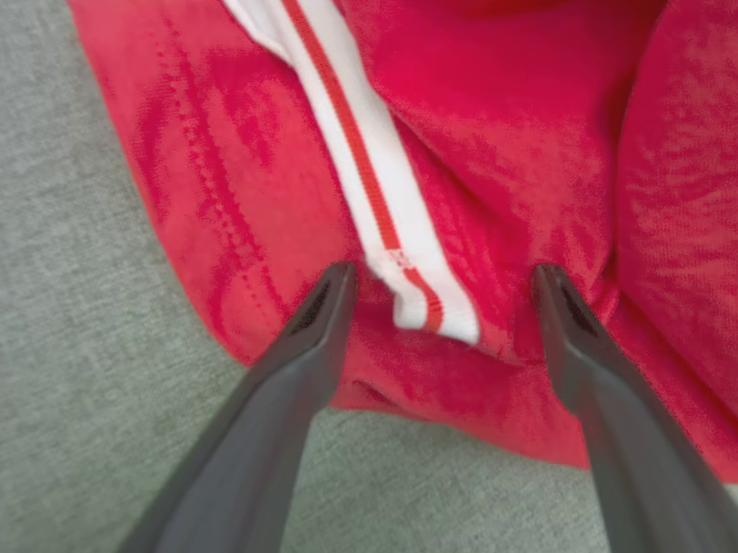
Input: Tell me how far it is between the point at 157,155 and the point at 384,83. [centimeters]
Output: Close to 5.3 cm.
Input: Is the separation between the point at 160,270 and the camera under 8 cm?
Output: no
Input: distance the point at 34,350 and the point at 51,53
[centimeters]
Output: Somewhere around 6.7 cm.
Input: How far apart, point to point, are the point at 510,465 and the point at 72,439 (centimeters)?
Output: ~10.0 cm
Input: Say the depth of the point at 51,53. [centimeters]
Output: 10.6 cm or so.
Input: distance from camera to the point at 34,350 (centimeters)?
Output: The camera is 9.7 cm from the point at 34,350.
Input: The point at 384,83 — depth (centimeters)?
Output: 10.2 cm or so.
